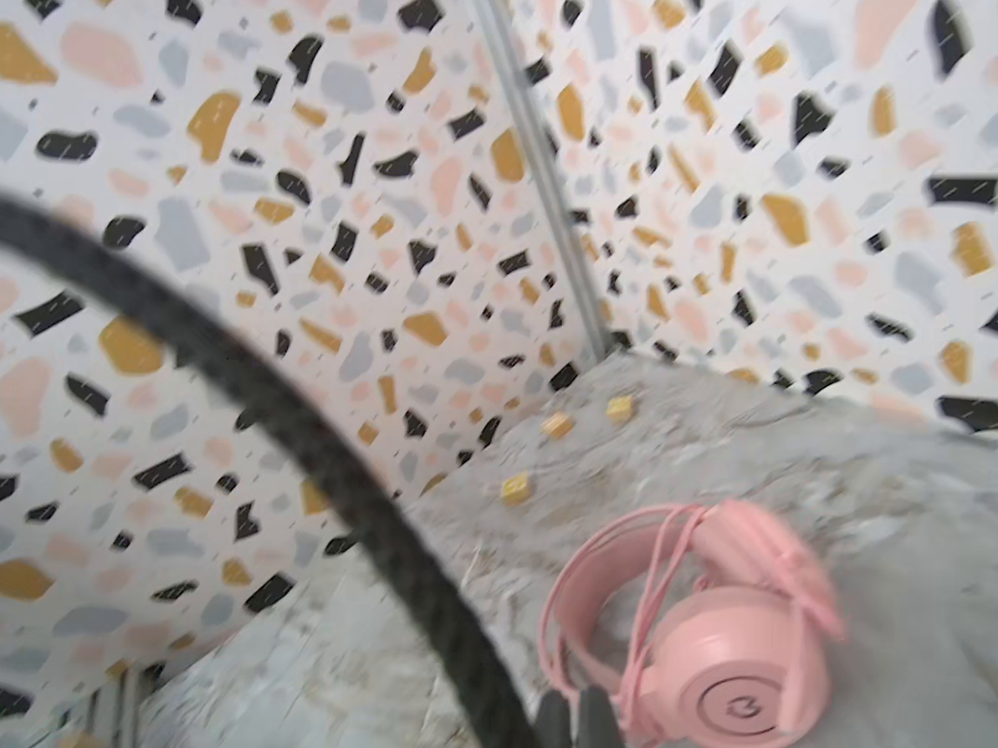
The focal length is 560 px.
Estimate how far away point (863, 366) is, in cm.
58.6
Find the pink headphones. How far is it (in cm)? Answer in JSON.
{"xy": [734, 689], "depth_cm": 31.8}
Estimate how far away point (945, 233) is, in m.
0.463
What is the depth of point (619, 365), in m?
0.846
